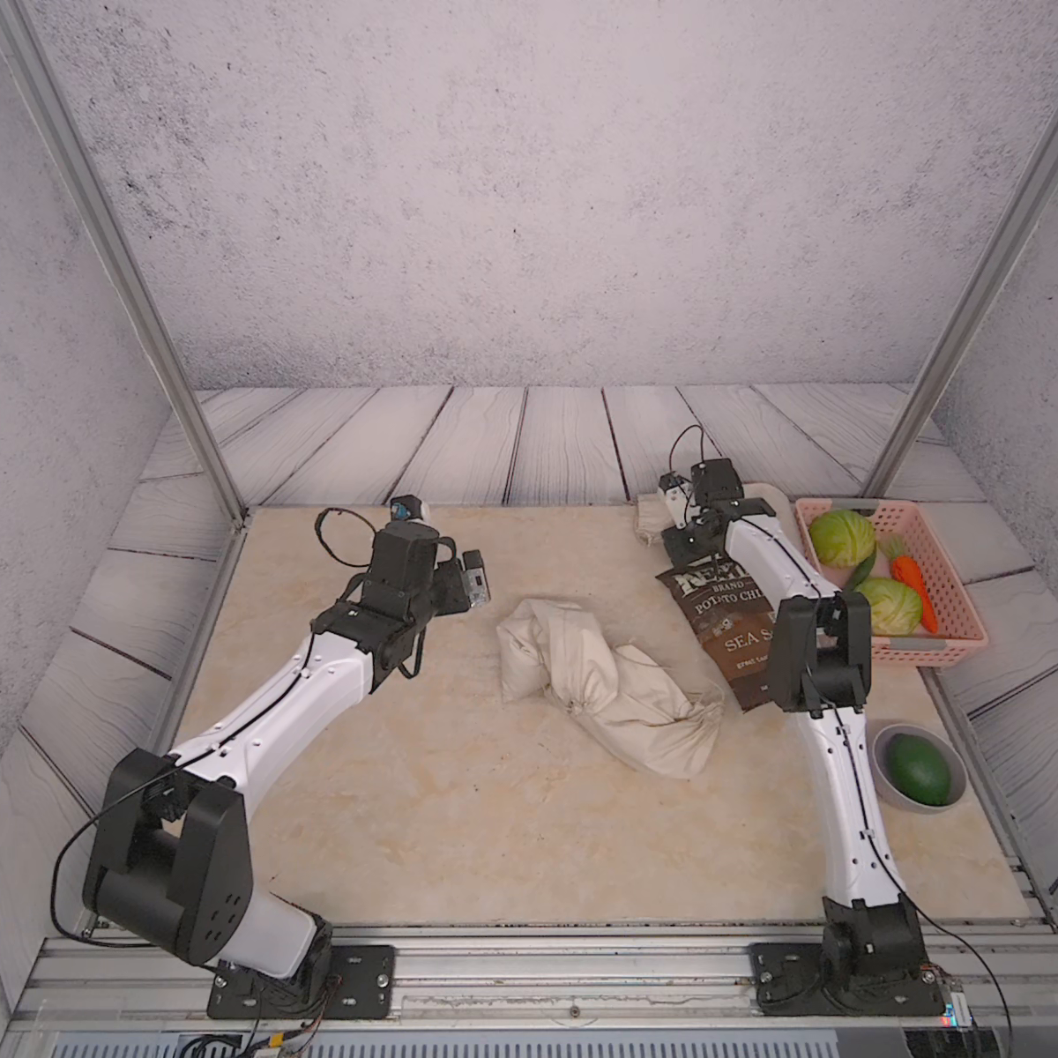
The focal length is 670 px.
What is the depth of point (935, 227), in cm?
89.6
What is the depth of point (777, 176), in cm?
85.0
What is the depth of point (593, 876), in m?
0.825
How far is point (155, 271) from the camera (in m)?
0.935
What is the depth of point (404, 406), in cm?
110.7
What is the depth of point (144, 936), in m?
0.438
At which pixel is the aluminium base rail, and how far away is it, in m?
(477, 973), 0.762 m
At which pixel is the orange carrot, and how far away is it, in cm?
(905, 569), 110.1 cm
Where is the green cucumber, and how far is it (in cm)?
(861, 570), 111.7 cm
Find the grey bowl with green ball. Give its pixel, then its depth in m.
(920, 767), 0.848 m
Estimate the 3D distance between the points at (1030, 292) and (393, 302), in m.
0.863
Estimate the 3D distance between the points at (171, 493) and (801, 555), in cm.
102.6
